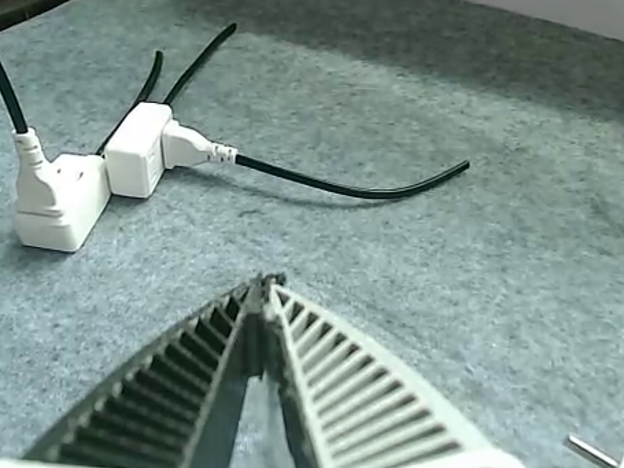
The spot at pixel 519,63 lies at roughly 39.6 cm from the camera.
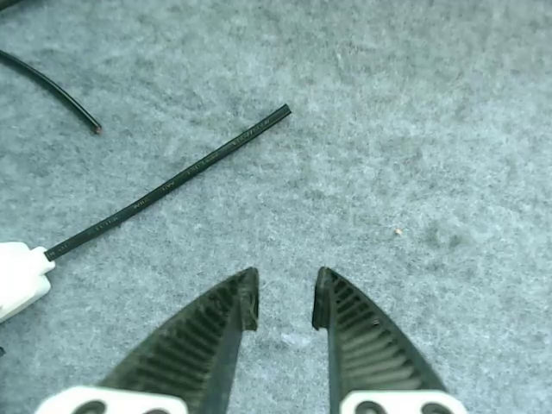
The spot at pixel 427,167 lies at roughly 19.5 cm from the camera.
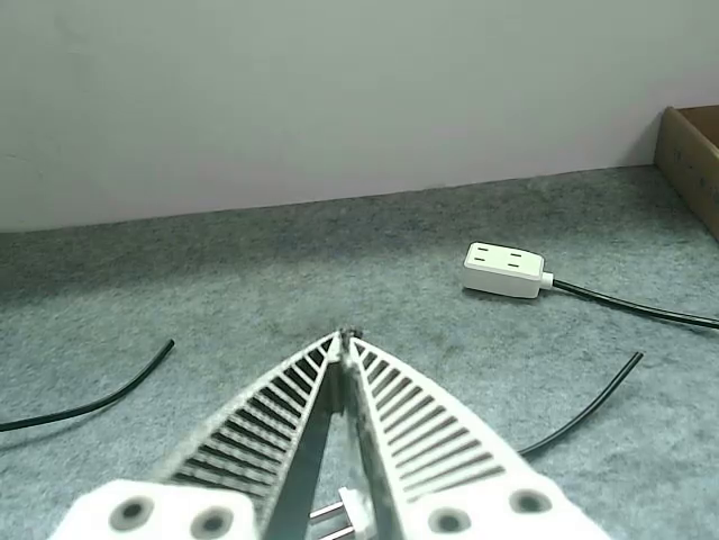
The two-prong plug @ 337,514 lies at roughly 22.2 cm from the camera.
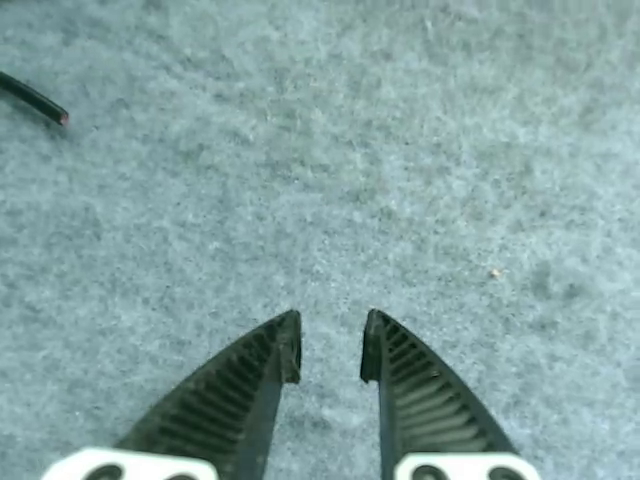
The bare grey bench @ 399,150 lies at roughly 15.9 cm from the camera.
